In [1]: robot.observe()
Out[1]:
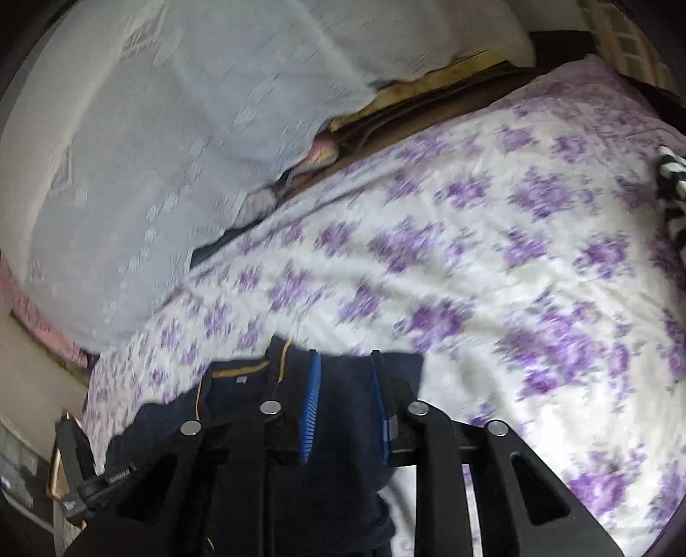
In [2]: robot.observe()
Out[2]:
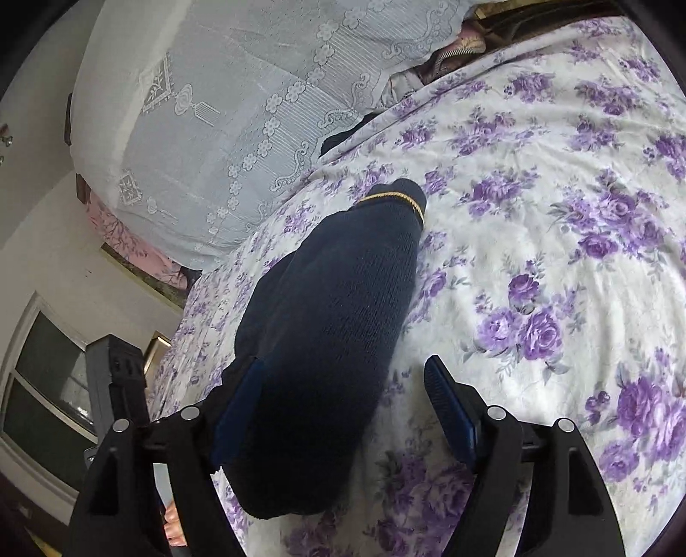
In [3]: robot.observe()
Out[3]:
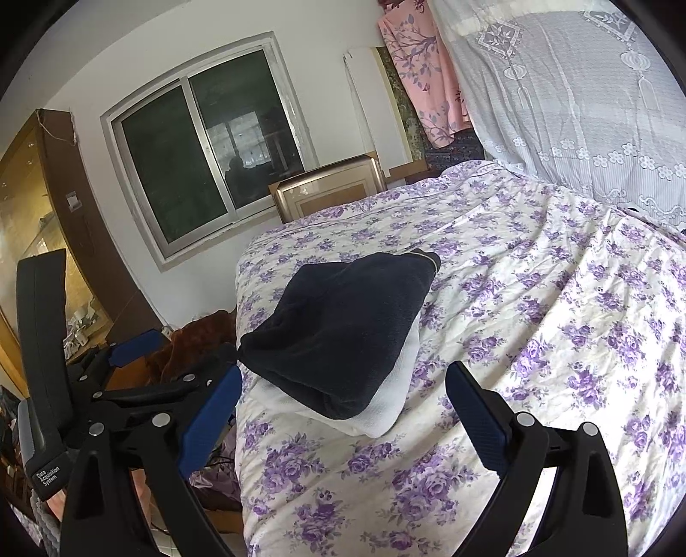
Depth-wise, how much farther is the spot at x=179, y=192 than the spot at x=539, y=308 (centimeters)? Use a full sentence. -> Compared with the spot at x=539, y=308, the spot at x=179, y=192 is farther from the lens by 103.2 centimeters.
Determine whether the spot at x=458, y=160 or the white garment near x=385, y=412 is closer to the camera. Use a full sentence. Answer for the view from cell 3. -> The spot at x=458, y=160 and the white garment near x=385, y=412 differ in depth, and the closer of them is the white garment near x=385, y=412.
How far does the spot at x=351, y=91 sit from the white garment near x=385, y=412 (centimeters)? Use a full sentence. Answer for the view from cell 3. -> The straight-line distance between the white garment near x=385, y=412 and the spot at x=351, y=91 is 162.6 centimeters.
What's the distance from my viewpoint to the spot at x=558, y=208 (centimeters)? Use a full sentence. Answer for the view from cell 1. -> The range from the camera to the spot at x=558, y=208 is 17.6 centimeters.
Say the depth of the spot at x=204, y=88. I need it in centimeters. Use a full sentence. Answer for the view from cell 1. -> Relative to the camera, the spot at x=204, y=88 sits at a depth of 34.2 centimeters.
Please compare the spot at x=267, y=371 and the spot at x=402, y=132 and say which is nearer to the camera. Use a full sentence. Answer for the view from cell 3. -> Of the spot at x=267, y=371 and the spot at x=402, y=132, the lower depth value goes to the spot at x=267, y=371.
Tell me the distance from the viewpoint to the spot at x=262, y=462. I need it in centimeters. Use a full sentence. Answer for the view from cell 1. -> The distance from the camera to the spot at x=262, y=462 is 5.5 centimeters.
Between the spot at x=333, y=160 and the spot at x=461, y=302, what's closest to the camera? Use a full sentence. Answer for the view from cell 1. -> Between the spot at x=333, y=160 and the spot at x=461, y=302, the one that comes first in depth is the spot at x=461, y=302.
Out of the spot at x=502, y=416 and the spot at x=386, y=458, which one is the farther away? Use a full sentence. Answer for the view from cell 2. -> Given the spot at x=502, y=416 and the spot at x=386, y=458, the farther one from the lens is the spot at x=386, y=458.
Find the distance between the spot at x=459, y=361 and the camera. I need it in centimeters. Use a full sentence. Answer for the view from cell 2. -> From the lens, the spot at x=459, y=361 is about 11.2 centimeters away.
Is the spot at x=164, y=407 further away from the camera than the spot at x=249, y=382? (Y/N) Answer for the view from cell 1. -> Y.
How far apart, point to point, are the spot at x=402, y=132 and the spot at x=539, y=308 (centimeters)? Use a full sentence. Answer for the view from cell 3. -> The actual distance between the spot at x=402, y=132 and the spot at x=539, y=308 is close to 150.0 centimeters.
